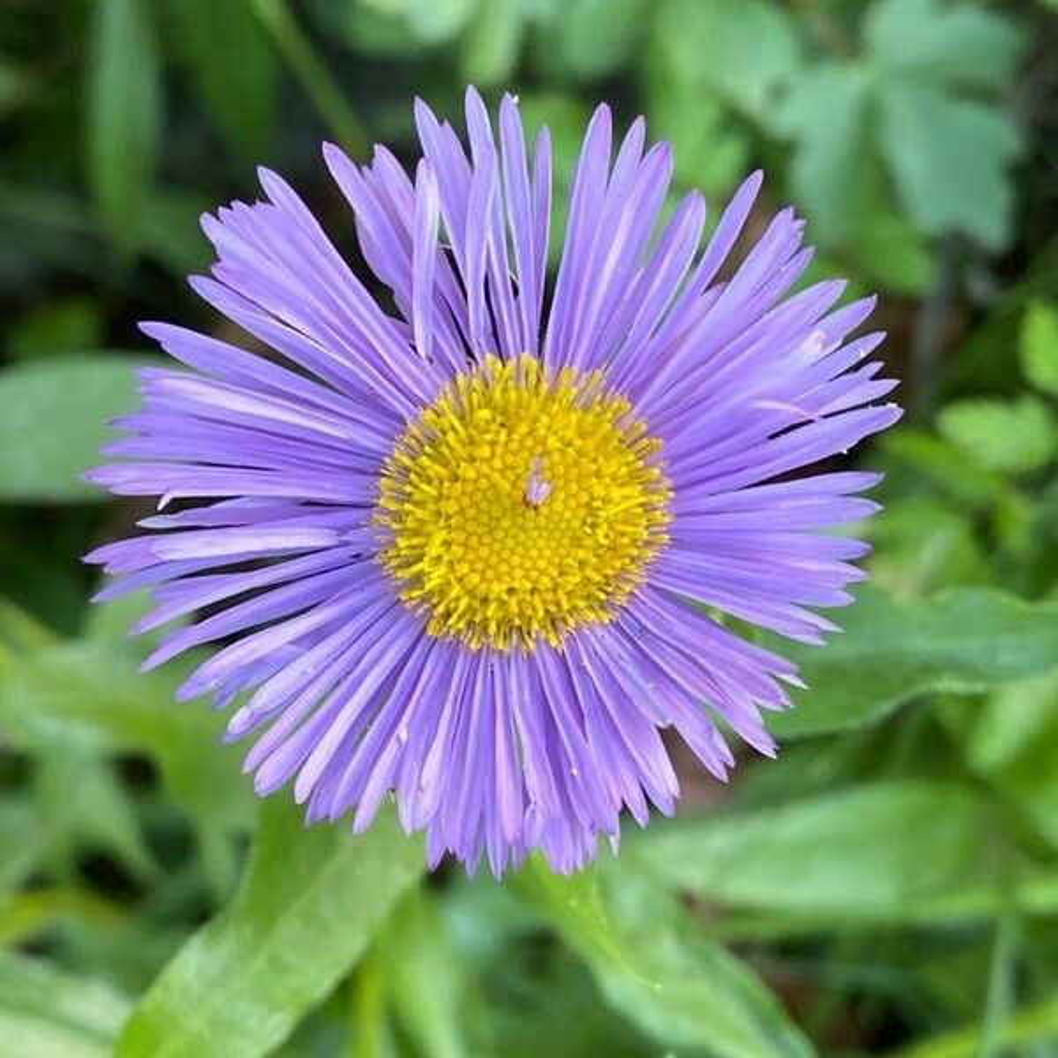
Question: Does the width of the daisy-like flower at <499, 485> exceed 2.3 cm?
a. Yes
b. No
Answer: a

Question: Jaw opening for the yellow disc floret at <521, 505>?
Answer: 1.6 cm.

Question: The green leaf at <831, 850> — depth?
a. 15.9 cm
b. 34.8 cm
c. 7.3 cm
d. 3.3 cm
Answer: a

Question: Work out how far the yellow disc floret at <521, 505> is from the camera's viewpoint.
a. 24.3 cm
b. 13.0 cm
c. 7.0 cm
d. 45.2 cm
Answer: b

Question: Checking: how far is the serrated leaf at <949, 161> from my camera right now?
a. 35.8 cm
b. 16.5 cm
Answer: b

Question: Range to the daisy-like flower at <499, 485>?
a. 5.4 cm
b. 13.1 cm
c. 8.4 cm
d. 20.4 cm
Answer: b

